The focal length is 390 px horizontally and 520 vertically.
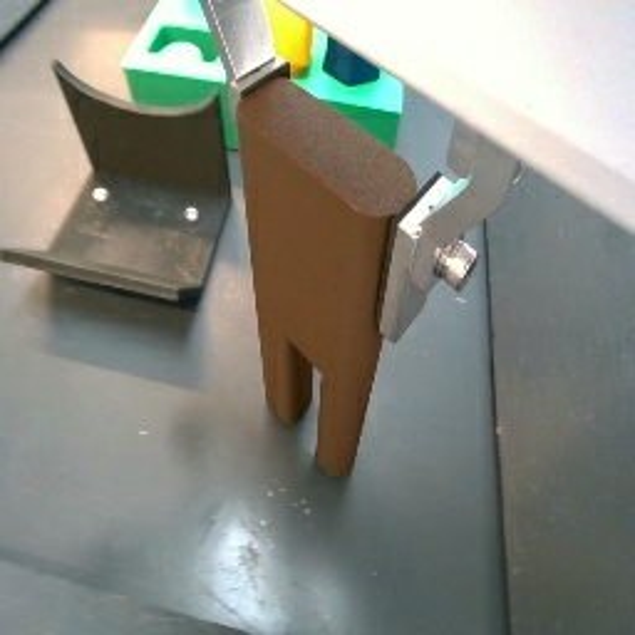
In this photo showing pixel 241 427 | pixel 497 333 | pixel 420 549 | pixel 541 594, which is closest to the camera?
pixel 541 594

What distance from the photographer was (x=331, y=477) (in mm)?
229

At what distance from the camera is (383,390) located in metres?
0.254

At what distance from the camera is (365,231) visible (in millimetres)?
108

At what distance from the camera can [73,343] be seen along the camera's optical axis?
26.1 cm

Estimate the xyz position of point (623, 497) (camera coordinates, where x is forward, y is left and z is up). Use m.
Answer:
(0.178, -0.145, -0.062)

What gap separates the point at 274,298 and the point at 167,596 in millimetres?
133

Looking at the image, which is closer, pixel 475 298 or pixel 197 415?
pixel 197 415

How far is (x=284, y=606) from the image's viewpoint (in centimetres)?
20.0

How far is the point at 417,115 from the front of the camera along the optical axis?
1.253 feet

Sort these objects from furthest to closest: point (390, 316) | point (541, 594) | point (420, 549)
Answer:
point (420, 549) → point (541, 594) → point (390, 316)

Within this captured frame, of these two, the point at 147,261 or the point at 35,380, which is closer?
the point at 35,380

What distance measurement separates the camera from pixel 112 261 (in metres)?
0.283

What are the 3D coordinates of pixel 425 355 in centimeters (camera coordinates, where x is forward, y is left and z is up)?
(26.6, -7.9, -2.0)

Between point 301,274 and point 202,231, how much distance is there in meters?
0.180

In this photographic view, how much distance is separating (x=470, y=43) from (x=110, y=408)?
247 mm

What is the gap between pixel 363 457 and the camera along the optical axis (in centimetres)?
23.5

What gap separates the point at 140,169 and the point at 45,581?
0.739 ft

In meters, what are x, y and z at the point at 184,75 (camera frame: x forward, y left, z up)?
(0.312, 0.102, 0.147)

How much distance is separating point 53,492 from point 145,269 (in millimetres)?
122

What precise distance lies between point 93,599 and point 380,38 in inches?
8.50

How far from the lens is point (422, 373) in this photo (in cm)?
26.1

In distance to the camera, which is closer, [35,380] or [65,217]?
[35,380]
